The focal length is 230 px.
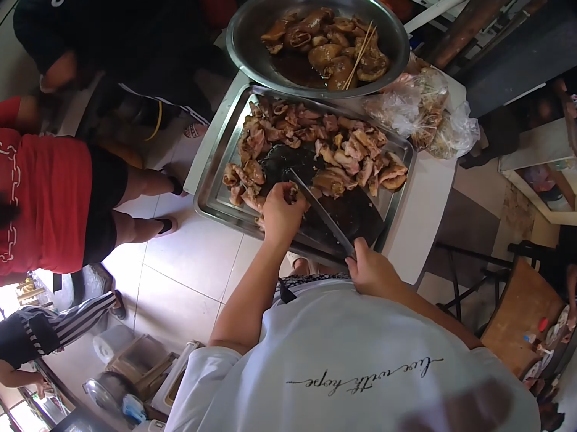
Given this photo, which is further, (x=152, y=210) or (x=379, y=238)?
(x=152, y=210)

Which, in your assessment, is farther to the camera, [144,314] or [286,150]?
[144,314]

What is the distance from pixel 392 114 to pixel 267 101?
0.275 meters

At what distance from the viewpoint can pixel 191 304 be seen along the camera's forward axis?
125.6 cm

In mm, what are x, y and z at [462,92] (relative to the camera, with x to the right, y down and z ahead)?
(509, -365, 469)

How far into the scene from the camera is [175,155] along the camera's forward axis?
49.59 inches

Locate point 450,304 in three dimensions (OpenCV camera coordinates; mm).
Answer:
(1049, 557, 1152)

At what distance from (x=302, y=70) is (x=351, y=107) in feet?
0.494

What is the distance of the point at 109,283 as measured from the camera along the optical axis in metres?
1.320

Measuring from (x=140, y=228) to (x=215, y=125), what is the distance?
28.09 inches

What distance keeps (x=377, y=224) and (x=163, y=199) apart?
129.2 cm

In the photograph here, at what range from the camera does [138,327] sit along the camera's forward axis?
1347 millimetres

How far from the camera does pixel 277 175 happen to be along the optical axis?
1.608ft

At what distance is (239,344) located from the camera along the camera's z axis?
1.083 feet

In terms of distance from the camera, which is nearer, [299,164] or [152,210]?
[299,164]

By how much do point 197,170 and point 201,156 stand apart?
0.035m

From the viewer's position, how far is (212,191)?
51.0cm

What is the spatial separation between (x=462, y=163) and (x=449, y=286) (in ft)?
2.609

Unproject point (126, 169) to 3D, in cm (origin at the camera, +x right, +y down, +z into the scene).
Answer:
(-58.2, -17.5, 68.5)

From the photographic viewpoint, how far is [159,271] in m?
1.281

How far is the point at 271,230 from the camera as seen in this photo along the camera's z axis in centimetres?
39.9
